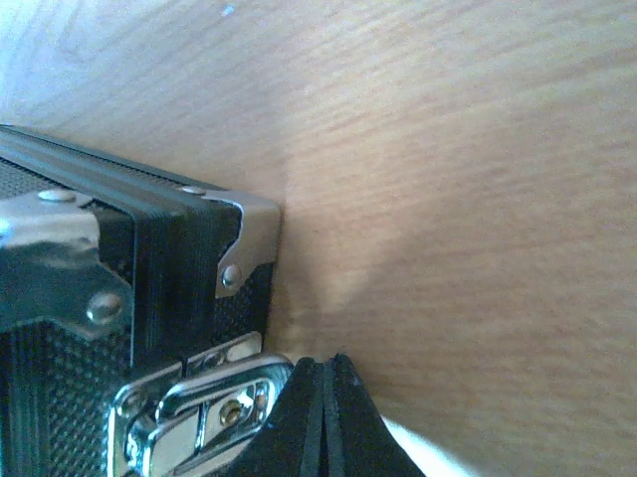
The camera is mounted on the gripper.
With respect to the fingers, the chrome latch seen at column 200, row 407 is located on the left.
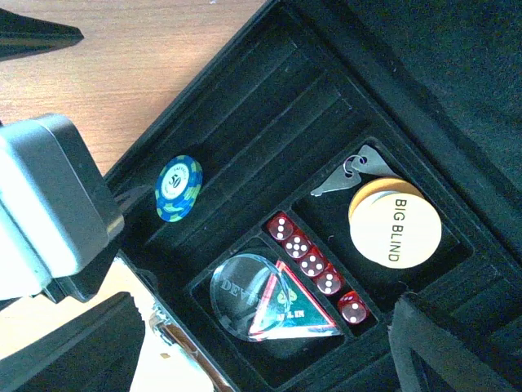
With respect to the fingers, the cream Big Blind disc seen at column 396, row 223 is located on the right.
